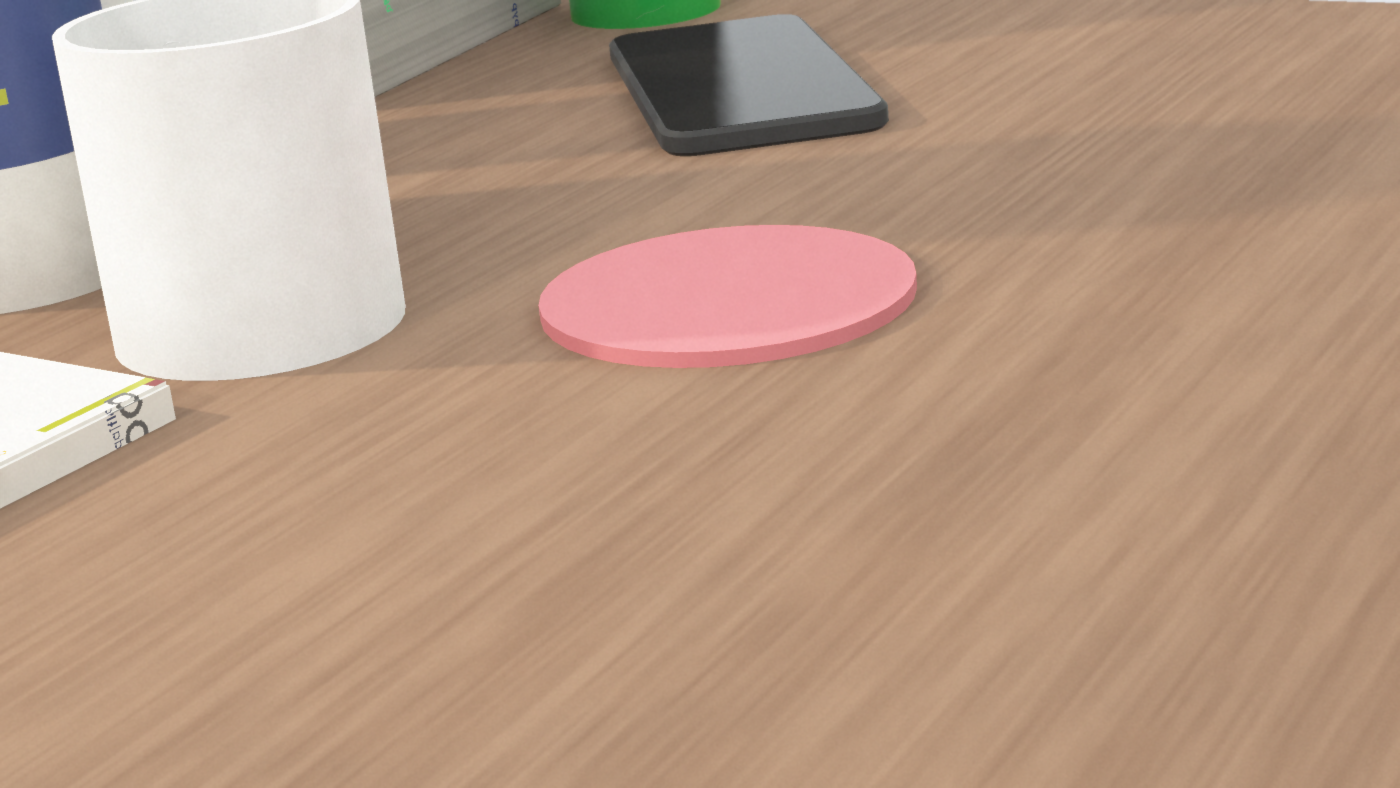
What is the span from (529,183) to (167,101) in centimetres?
18.0

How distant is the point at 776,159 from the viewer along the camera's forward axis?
0.70m

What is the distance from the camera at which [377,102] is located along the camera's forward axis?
820 mm

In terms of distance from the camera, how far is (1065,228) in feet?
2.02

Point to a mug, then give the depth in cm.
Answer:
[232,183], 54.8 cm

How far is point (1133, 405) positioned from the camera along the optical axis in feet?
1.63

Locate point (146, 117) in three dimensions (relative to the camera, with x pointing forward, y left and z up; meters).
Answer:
(0.542, 0.131, 0.066)

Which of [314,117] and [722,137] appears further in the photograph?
[722,137]

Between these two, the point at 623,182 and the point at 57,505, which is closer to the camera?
the point at 57,505

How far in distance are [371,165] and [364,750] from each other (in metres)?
0.22

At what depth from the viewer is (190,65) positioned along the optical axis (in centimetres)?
53.7

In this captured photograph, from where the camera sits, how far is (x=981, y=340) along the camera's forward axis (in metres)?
0.54

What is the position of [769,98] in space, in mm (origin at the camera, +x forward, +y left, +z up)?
(741, -23, 96)

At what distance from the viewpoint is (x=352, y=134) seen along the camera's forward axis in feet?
1.85

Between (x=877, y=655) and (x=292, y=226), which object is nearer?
(x=877, y=655)

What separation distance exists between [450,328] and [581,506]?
0.12 metres

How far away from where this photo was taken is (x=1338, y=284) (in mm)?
555

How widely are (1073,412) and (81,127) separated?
249 mm
